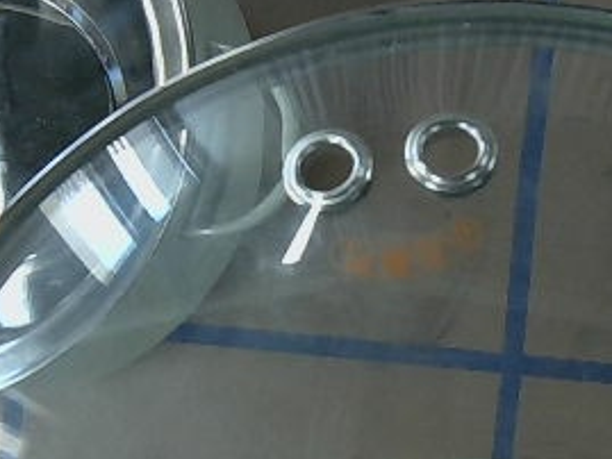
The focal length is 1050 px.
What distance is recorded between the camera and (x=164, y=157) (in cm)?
22.2

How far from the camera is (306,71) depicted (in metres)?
0.216

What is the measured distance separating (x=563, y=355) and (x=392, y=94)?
0.288 metres

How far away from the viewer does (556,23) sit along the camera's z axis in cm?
20.5

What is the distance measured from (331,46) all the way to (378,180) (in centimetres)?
4.1

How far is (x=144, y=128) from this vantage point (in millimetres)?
217

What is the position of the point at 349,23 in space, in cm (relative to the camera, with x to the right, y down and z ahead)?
(0.9, -4.0, 21.0)

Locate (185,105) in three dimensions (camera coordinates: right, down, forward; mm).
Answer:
(-24, -25, 216)

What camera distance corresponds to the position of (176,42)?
1.267 feet

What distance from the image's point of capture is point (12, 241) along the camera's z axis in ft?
0.719

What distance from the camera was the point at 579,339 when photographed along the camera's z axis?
1.526 feet

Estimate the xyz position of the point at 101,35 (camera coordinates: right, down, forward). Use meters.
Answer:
(-0.090, -0.086, 0.483)

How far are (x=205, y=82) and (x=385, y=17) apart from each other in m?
0.038

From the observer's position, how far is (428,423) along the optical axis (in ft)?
1.348

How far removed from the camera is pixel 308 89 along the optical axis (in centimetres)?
21.9
